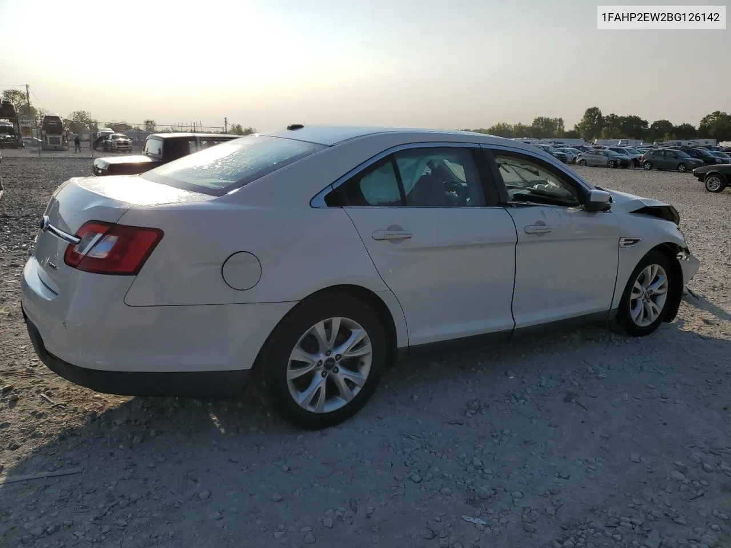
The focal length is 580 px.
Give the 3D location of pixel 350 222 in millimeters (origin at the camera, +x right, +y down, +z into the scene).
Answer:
(-82, -279, 3135)

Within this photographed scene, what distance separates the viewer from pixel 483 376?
407cm

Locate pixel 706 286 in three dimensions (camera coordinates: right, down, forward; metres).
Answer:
(3.87, 0.14, 6.61)

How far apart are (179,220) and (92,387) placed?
885 mm

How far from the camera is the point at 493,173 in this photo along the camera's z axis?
153 inches

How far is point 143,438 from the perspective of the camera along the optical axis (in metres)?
3.10

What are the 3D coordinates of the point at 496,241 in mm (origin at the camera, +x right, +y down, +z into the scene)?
(833, -205, 3697)

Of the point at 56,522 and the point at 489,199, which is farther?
the point at 489,199

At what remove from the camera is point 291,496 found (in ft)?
8.84

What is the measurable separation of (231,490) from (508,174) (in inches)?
108

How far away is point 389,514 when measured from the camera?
2.61m

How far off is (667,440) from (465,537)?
1549mm

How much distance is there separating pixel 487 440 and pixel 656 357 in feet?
6.69

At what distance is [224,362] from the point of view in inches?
111

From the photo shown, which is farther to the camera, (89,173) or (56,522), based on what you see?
(89,173)

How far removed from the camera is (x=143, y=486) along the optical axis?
107 inches

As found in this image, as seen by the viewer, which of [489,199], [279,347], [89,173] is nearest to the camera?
[279,347]

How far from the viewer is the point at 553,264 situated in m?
4.04

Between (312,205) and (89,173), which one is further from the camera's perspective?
(89,173)

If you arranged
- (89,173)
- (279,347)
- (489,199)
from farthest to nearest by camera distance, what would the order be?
(89,173) > (489,199) > (279,347)

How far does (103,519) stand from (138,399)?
1.08 metres

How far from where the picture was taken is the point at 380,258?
3217 millimetres

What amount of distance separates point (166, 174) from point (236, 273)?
1.17 meters
